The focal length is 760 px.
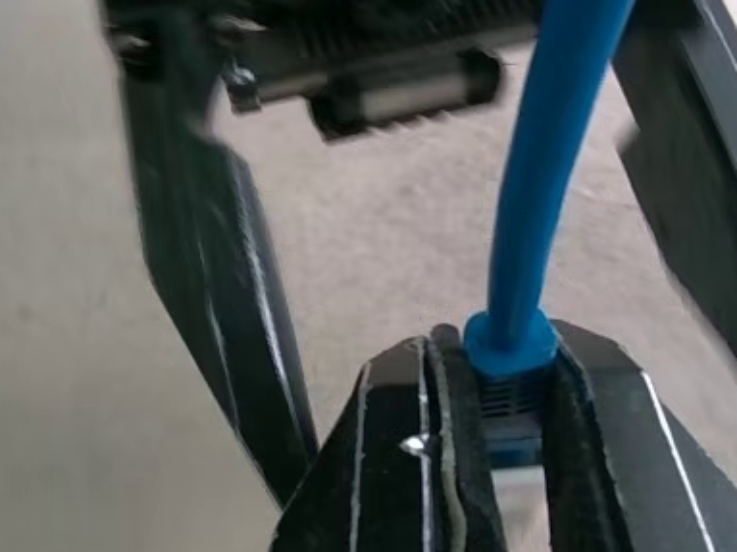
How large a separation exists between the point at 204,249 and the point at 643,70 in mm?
71

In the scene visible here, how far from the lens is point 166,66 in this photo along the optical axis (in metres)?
0.111

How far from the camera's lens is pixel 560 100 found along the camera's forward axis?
2.41 inches

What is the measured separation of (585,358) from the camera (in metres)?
0.081

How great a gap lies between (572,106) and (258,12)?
6.8 centimetres

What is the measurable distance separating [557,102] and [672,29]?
2.31 inches

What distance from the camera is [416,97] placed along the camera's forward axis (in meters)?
0.127

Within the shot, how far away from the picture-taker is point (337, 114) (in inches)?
4.99

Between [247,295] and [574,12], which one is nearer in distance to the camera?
[574,12]

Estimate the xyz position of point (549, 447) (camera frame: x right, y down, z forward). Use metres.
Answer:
(0.020, 0.019, 0.082)

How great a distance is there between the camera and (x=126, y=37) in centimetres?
11.2

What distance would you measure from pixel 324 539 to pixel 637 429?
3.0 centimetres

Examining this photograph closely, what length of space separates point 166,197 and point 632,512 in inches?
2.82

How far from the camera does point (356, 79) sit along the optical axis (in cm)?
12.3

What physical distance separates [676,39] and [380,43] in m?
0.044

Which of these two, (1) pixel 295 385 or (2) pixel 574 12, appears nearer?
(2) pixel 574 12

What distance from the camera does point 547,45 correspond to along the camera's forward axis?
0.195 ft

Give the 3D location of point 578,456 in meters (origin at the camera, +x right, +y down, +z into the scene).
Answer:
(0.020, 0.017, 0.070)

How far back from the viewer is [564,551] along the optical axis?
7.2 cm

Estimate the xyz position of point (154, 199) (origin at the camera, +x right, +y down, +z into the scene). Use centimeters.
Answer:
(-2.9, -1.0, 10.5)
